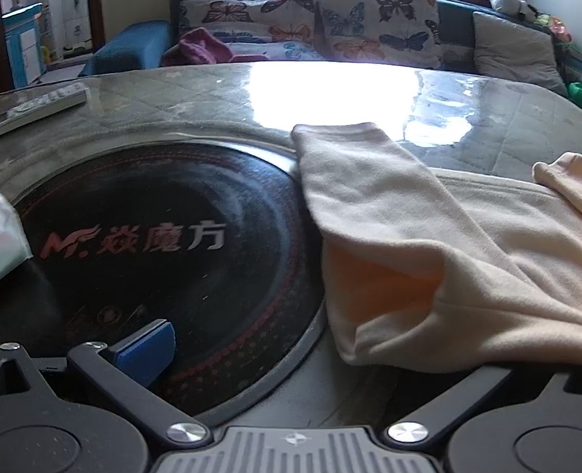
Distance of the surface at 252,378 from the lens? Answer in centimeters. Maybe 13.7 cm.
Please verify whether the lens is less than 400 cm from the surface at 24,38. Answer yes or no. Yes.
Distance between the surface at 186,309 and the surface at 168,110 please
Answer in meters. Close to 0.224 m.
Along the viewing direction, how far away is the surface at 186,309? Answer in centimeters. Somewhere near 16.2 cm.
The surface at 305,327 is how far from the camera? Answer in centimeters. I'd say 15.3 cm.
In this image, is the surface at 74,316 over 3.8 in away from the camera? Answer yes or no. Yes.
